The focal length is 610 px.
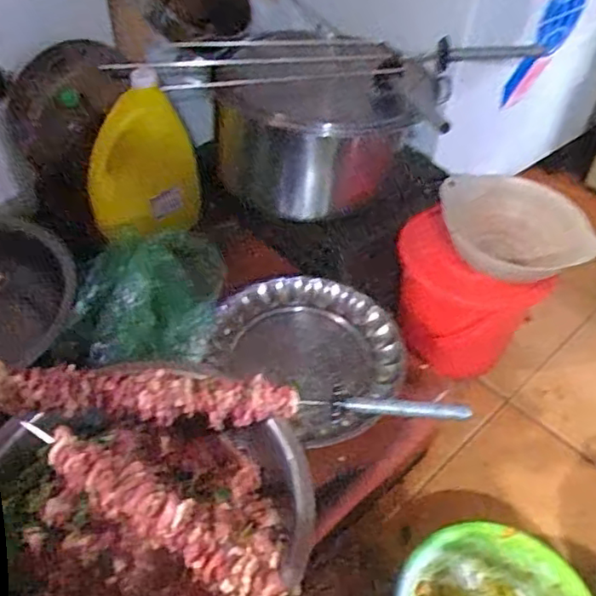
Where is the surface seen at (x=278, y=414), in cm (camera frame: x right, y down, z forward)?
(-2.4, 14.5, 76.2)

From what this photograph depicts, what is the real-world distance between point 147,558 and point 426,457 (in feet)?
1.692

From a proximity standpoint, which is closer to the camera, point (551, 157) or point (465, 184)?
point (465, 184)

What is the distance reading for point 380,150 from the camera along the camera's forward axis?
3.304ft

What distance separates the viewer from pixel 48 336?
3.028ft

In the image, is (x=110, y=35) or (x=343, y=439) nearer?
(x=343, y=439)

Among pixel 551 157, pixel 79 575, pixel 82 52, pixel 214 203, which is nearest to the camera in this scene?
pixel 79 575

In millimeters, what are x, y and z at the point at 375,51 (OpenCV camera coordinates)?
(134, -428, 1060)

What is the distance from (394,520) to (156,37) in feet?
3.031

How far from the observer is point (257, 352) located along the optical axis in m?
0.981

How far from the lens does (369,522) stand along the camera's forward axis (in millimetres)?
1053

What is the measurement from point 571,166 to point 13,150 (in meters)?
1.338

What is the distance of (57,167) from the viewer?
1066mm

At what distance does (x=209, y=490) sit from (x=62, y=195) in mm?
601

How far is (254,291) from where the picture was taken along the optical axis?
3.383ft

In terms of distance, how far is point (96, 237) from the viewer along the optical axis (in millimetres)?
1080

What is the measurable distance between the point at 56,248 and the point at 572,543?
101.4 centimetres

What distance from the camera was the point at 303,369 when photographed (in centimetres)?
98.5

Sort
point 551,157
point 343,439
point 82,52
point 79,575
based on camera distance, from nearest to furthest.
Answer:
point 79,575 < point 343,439 < point 82,52 < point 551,157

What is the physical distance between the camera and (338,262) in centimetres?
122.6

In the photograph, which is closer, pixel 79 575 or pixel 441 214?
pixel 79 575

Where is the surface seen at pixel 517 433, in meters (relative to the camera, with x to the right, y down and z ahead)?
(0.372, 0.230, 1.036)

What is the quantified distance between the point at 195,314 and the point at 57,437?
1.174 ft
